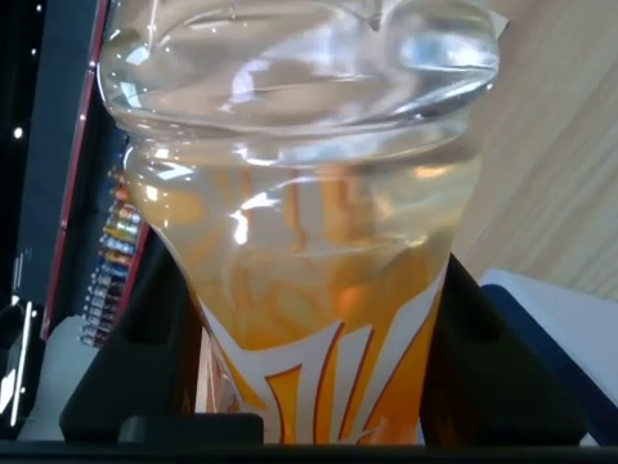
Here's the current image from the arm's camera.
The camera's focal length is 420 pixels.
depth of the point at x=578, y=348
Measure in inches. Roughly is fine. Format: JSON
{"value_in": 5}
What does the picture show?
A close-up of a clear plastic bottle with an orange and white label between dark gripper fingers, with a row of small colourful items on a dark shelf in the background.
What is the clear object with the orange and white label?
It is a clear plastic bottle.
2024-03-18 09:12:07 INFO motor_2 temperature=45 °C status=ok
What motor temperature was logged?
The logged motor temperature was 45 °C.
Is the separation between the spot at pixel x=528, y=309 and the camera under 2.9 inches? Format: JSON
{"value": false}
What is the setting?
It looks like an indoor space with a pale wood-look surface and a dark shelf of small colourful items.
